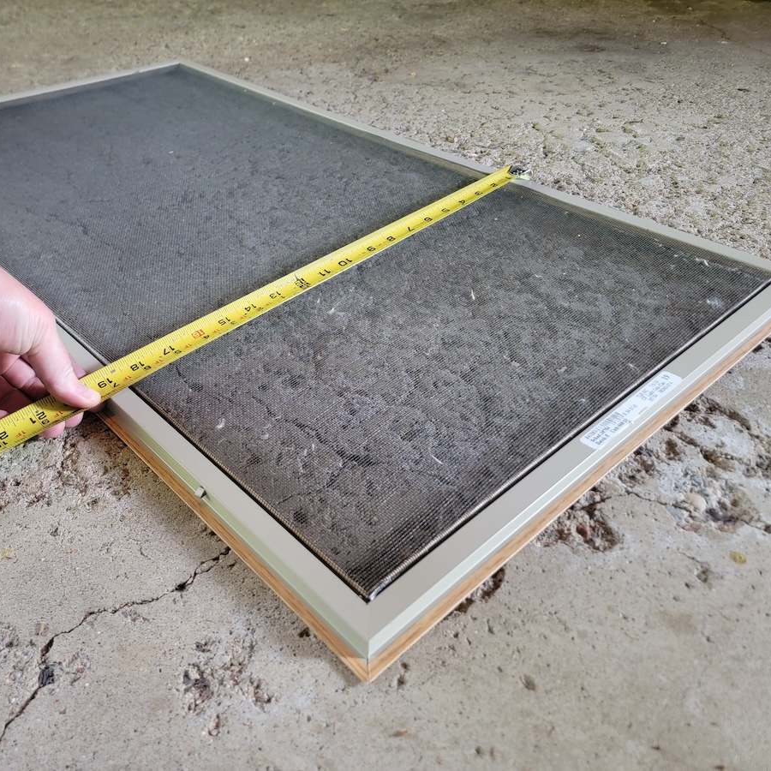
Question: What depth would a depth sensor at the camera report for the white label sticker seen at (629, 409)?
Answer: I'd say 50 cm.

